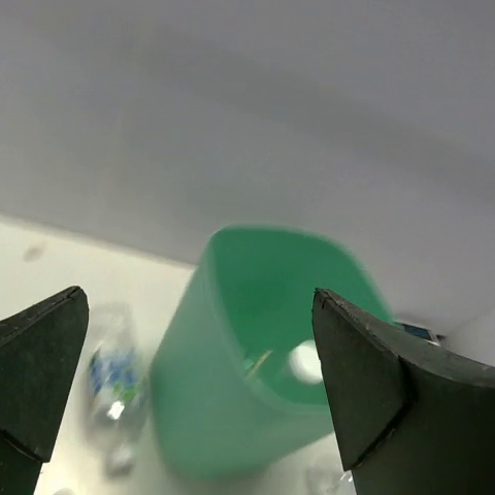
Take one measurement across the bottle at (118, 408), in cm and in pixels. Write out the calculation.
Physical size ≈ 24.1 cm
Opposite edges: (116, 303), (120, 473)
Size in the image = √((120 − 116)² + (473 − 303)²) = 170 px
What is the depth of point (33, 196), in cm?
60.8
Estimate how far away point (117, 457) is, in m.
0.471
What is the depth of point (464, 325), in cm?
87.9
